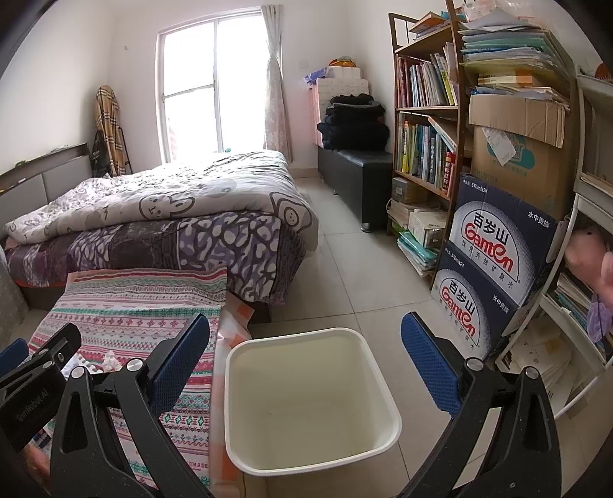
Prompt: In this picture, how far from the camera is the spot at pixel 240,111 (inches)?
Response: About 86.3 inches.

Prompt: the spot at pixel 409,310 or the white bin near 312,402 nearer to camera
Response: The white bin near 312,402, by the look of it.

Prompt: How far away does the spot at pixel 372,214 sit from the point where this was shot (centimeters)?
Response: I'd estimate 122.1 centimeters.

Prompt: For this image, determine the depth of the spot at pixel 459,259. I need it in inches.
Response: Roughly 25.0 inches from the viewpoint.

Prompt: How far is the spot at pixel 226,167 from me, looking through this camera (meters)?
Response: Maybe 1.167 meters.

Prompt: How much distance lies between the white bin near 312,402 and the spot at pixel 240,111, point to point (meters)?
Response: Approximately 2.650 meters.

